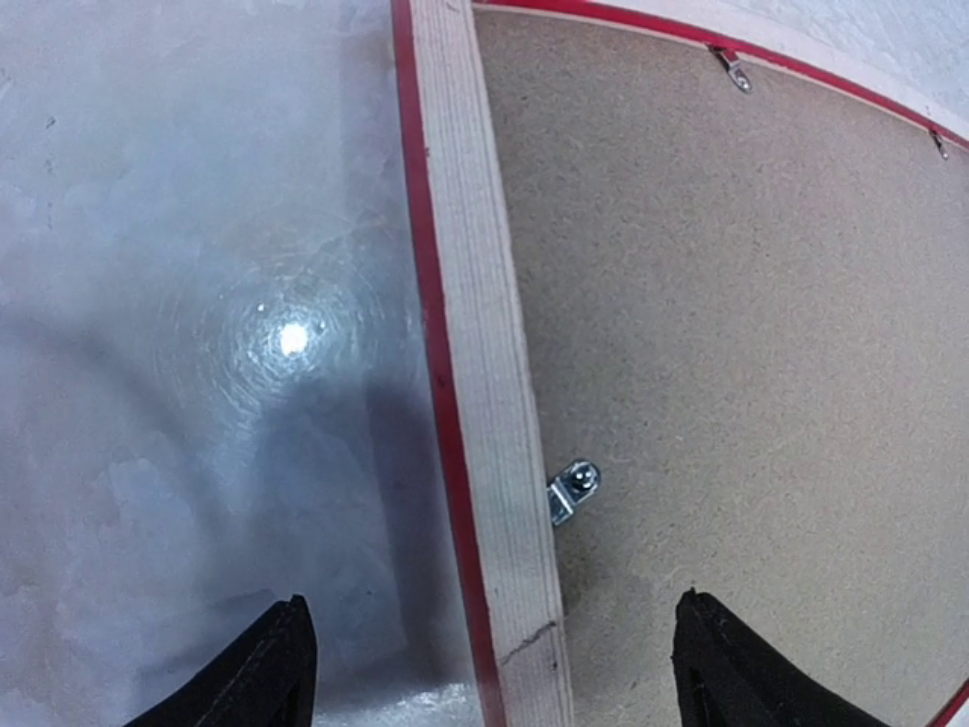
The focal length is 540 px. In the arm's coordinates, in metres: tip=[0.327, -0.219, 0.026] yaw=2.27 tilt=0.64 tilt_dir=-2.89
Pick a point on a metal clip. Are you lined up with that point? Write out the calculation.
Metal clip: pixel (573, 485)
Where the gripper would land, going straight down: (492, 629)
Gap right in the image ≈ 0.020 m
Gap up in the image ≈ 0.027 m
Image right, in the arm's axes = (cos(yaw), sin(yaw)) = (cos(2.27), sin(2.27)) = (-0.644, 0.765)
Image up, in the arm's axes = (-sin(yaw), cos(yaw)) = (-0.765, -0.644)
Move = gap right × image right + gap up × image up = 0.020 × (-0.644, 0.765) + 0.027 × (-0.765, -0.644) = (-0.034, -0.002) m
New position = tip + move = (0.327, -0.219) + (-0.034, -0.002) = (0.293, -0.221) m
Distance to move = √((-0.034)² + (-0.002)²) = 0.034 m
Lined up (within 0.02 m)? 0.034 ≥ 0.02, so no
